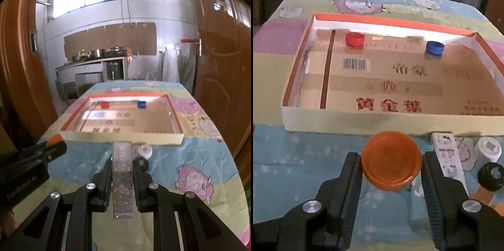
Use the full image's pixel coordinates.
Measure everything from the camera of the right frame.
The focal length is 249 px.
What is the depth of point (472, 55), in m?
0.42
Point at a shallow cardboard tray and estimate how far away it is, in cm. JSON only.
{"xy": [408, 126], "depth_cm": 24.6}
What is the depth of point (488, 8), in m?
1.18
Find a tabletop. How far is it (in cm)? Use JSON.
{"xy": [267, 176], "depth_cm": 18.6}
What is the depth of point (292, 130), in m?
0.23
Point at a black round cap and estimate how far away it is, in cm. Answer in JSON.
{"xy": [492, 174], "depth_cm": 22.1}
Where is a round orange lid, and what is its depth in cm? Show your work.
Pixel: (391, 164)
Edges: (391, 131), (391, 191)
Span in pixels = 191 - 131 = 60 px
Actual span ≈ 3.0 cm
Depth = focal length * actual span / span in pixels = 249 * 3.0 / 60 = 12.4 cm
